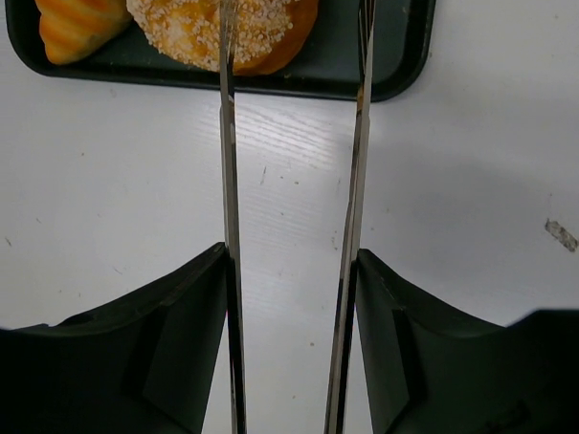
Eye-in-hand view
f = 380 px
Measuring horizontal pixel position from the image's left edge, is the bread @ (x=272, y=16) nearer to that edge than the striped roll @ (x=77, y=11)? -> no
If the picture were gradually cropped from its right side, which of the bread @ (x=272, y=16) or the striped roll @ (x=77, y=11) would survive longer? -> the striped roll
